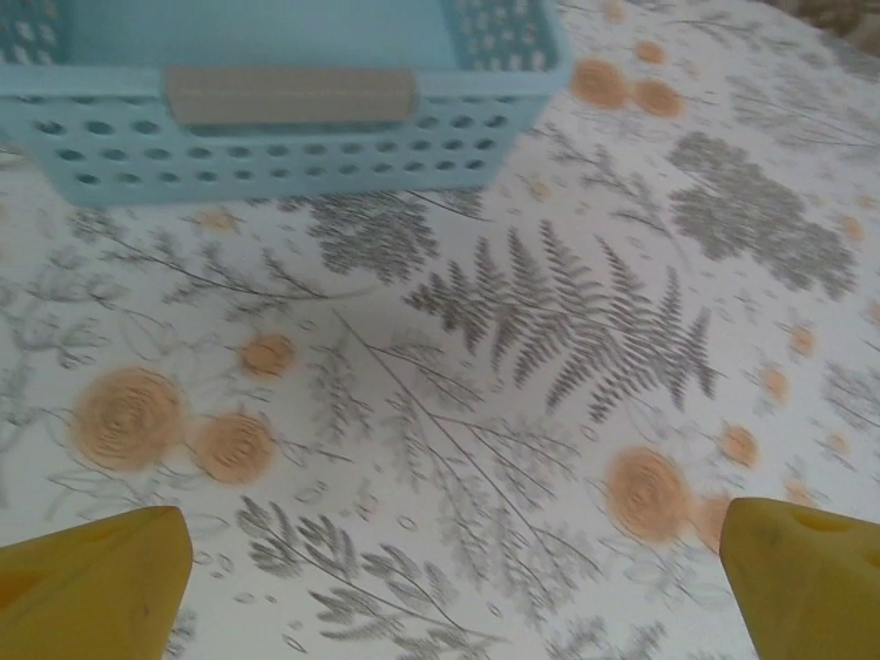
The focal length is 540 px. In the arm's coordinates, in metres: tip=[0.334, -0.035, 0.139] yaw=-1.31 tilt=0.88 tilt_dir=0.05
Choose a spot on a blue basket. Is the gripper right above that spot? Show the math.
Blue basket: pixel (87, 106)
Spot straight below the gripper: (376, 546)
Gap right in the picture ≈ -0.105 m
Gap up in the picture ≈ 0.129 m
Picture right, in the arm's axes = (cos(yaw), sin(yaw)) = (cos(-1.31), sin(-1.31)) = (0.258, -0.966)
Picture up, in the arm's axes = (-sin(yaw), cos(yaw)) = (0.966, 0.258)
Move = gap right × picture right + gap up × picture up = -0.105 × (0.258, -0.966) + 0.129 × (0.966, 0.258) = (0.098, 0.135) m
Target = tip + move = (0.334, -0.035) + (0.098, 0.135) = (0.432, 0.100) m
Length of the move = √(0.098² + 0.135²) = 0.167 m
Lined up (within 0.02 m)? 0.167 ≥ 0.02, so no
